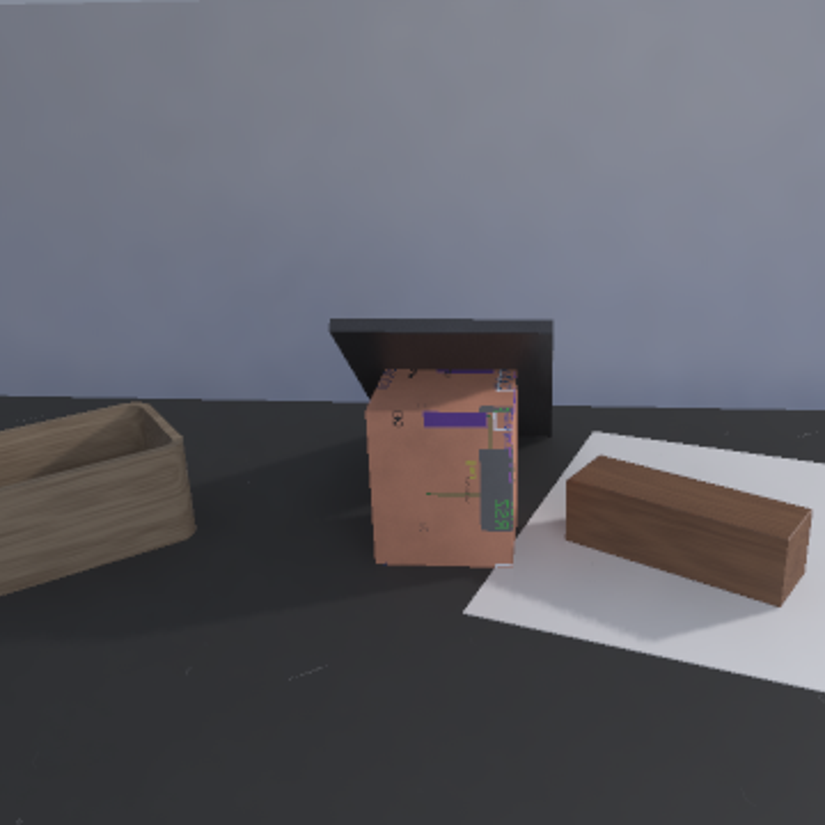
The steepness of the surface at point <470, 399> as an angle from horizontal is 0°.
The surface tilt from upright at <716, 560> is 0°.
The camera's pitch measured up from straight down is 68°.
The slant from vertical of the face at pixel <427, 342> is 49°.
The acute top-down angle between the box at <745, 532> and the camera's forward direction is 51°.
